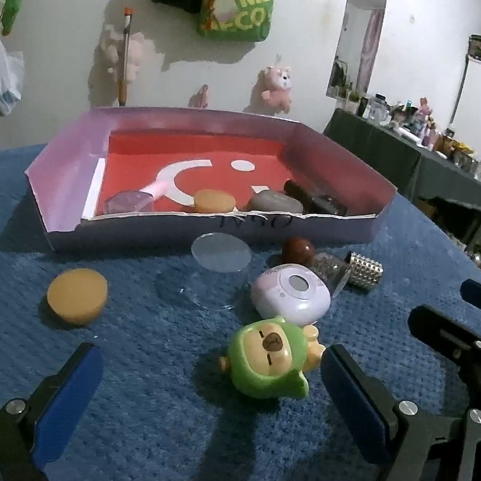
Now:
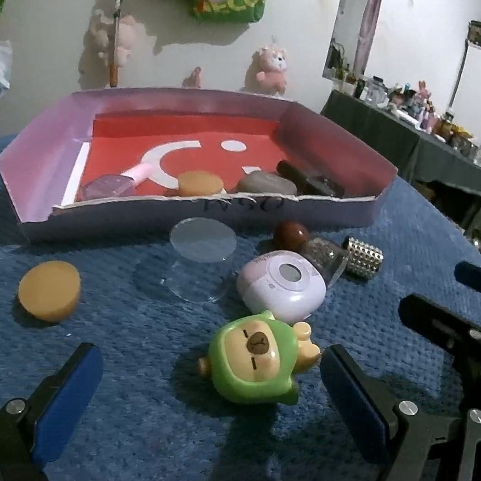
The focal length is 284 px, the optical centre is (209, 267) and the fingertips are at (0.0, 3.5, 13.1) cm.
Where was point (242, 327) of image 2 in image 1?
[258, 329]
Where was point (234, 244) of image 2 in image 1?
[249, 257]
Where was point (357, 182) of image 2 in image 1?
[359, 201]
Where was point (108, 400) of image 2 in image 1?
[133, 396]
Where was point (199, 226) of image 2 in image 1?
[217, 240]
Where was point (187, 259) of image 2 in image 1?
[206, 270]
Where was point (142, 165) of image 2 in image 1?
[158, 182]
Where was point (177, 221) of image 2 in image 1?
[197, 235]
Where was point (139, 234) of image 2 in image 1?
[159, 246]
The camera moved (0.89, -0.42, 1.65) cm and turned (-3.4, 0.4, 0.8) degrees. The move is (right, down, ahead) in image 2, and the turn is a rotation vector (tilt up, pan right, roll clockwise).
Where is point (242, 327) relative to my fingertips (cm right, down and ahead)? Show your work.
Match in image 1: (258, 329)
Lens distortion: small
With the camera's turn undone = (258, 329) rotated by (3.4, -0.4, -0.8) degrees = (256, 311)
Parallax in y = 311 - 327 = -16 px
Pixels from centre = 311 - 267 = 44 px
Depth = (focal length * move down - pixels from centre * move ahead) / parallax = (284 * (-0.42) - 44 * 1.65) / (-16) = (-119.28 - 72.6) / (-16) = -191.88 / (-16) = 12.0 cm
Right of the camera = (x - centre x) * depth / focal length = (242 - 209) * 12.0 / 284 = 1.4 cm
Down from the camera = (y - centre y) * depth / focal length = (327 - 267) * 12.0 / 284 = 2.5 cm
From the fingertips = (right, down, depth) - fingertips = (1.4, 2.5, 12.0) - (0.0, 3.5, 13.1) = (1.4, -1.0, -1.1) cm
Between the fingers? maybe
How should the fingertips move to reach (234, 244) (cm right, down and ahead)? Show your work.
Match in image 1: (249, 257)
Lens distortion: small
With the camera's turn undone = (249, 257) rotated by (3.4, -0.4, -0.8) degrees = (247, 240)
Parallax in x = 247 - 234 = 13 px
Pixels from centre = 247 - 209 = 38 px
Depth = (focal length * move right - pixels from centre * move ahead) / parallax = (284 * 0.89 - 38 * 1.65) / 13 = (252.76 - 62.7) / 13 = 190.06 / 13 = 14.6 cm
Right of the camera = (x - centre x) * depth / focal length = (234 - 209) * 14.6 / 284 = 1.3 cm
Down from the camera = (y - centre y) * depth / focal length = (244 - 267) * 14.6 / 284 = -1.2 cm
From the fingertips = (right, down, depth) - fingertips = (1.3, -1.2, 14.6) - (0.0, 3.5, 13.1) = (1.3, -4.7, 1.5) cm
Between the fingers? no
